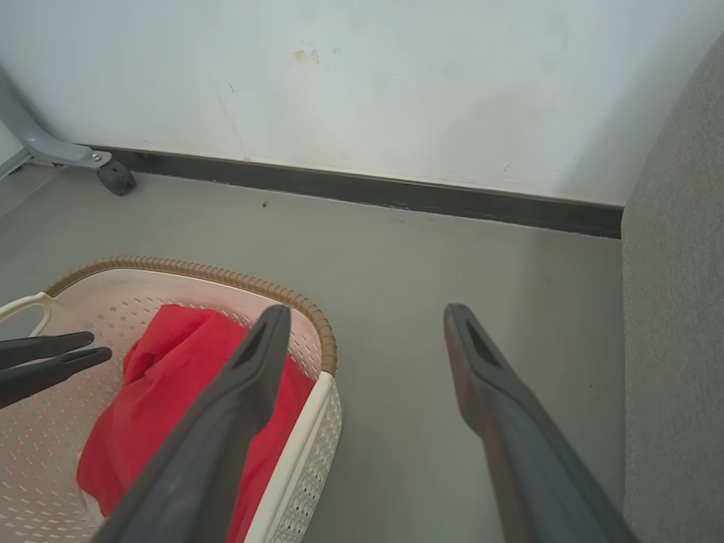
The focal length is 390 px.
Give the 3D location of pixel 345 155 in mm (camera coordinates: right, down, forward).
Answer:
(-22, -158, 549)

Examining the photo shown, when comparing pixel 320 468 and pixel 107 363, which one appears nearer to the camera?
pixel 320 468

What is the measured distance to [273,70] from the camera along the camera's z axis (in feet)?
1.623

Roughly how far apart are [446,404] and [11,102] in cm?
88.9

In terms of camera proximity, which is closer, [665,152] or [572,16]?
[665,152]

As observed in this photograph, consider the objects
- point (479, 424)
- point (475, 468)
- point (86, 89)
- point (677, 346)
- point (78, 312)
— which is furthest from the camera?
point (86, 89)

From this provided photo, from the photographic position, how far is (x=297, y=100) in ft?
1.681

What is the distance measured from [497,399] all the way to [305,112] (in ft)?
1.680

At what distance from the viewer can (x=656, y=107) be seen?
350 millimetres

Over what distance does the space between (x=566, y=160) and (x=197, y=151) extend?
55.3 cm

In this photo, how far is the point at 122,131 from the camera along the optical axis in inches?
27.72

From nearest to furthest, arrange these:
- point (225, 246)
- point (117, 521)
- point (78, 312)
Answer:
point (117, 521), point (78, 312), point (225, 246)

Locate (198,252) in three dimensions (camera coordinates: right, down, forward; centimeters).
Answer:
(-24.1, -2.7, 58.9)

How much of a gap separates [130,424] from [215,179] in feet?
1.576

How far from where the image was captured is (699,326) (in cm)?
17.4

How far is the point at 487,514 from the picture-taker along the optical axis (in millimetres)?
306

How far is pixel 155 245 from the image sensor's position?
0.617 m

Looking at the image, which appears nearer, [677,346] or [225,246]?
[677,346]

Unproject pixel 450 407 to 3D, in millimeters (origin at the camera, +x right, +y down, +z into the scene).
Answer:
(88, 136, 371)

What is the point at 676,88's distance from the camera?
0.334 metres

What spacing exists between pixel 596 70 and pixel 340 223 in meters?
0.349

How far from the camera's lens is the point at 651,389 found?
0.205m

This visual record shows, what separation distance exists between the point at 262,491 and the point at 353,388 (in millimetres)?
152
